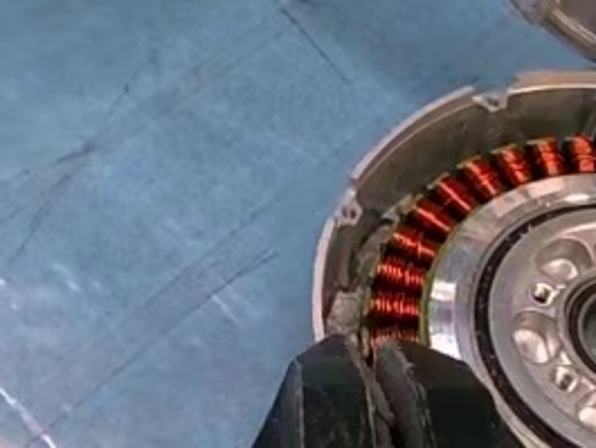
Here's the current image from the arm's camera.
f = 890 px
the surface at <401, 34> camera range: 0.211 m
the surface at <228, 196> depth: 0.181 m
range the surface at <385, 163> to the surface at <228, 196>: 0.044 m
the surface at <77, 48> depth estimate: 0.204 m
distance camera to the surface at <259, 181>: 0.184 m
